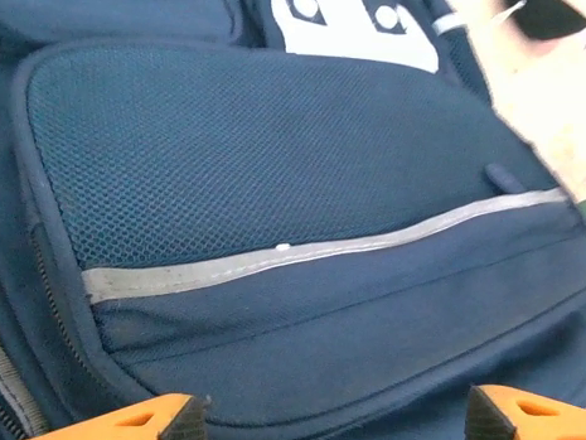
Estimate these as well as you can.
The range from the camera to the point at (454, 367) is 17.4 centimetres.
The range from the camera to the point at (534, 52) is 55.6 centimetres.
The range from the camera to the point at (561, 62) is 58.4 centimetres.
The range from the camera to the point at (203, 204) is 15.9 centimetres.
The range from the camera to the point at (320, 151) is 19.7 centimetres.
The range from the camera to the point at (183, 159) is 16.5 centimetres.
